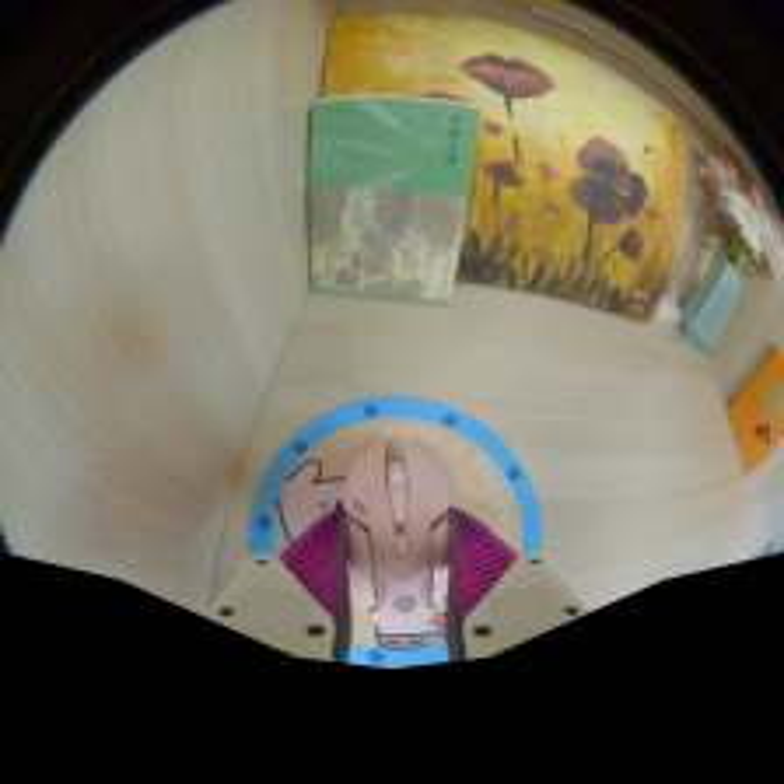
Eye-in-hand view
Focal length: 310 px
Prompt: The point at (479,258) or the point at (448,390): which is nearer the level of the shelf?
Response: The point at (448,390).

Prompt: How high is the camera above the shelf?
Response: Around 220 millimetres.

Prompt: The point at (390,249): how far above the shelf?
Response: Around 61 millimetres.

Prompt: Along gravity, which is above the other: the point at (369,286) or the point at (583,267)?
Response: The point at (583,267).

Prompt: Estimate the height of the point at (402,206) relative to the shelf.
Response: Around 109 millimetres.

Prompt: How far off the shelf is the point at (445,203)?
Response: Around 116 millimetres.

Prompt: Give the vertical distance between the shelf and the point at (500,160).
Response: Around 166 millimetres.

